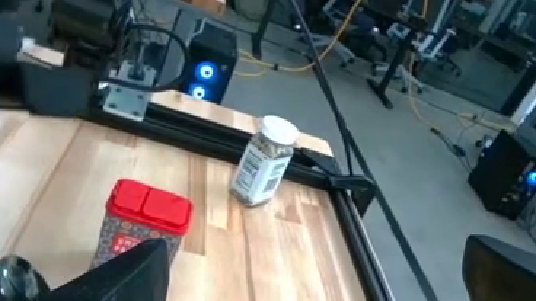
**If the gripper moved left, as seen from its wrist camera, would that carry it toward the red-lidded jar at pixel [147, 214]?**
yes

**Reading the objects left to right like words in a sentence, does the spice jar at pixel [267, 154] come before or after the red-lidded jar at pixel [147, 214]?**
after

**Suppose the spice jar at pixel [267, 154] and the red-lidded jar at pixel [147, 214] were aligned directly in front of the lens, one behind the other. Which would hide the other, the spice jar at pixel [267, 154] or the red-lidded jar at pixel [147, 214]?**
the red-lidded jar

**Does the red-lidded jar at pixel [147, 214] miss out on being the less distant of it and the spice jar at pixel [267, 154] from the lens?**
no

